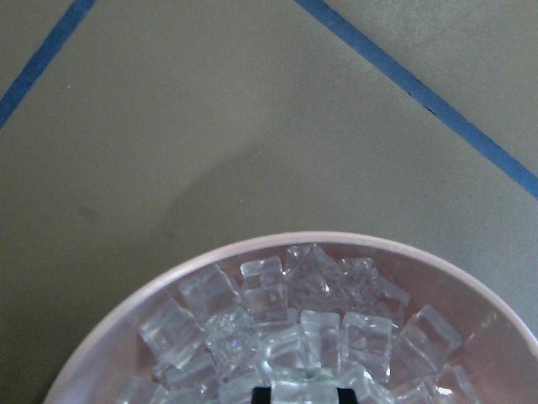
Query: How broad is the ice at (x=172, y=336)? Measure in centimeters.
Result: About 2.6 cm.
